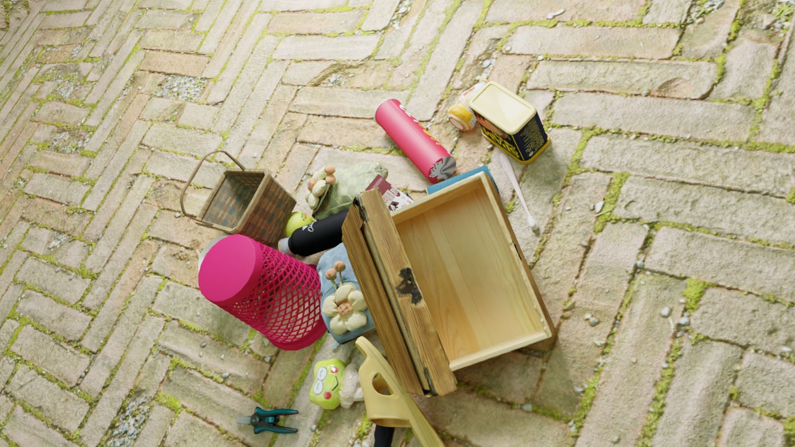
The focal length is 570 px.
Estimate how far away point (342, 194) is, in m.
1.111
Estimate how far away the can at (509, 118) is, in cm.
107.1
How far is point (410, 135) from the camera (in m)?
1.143
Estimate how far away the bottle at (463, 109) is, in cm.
115.4
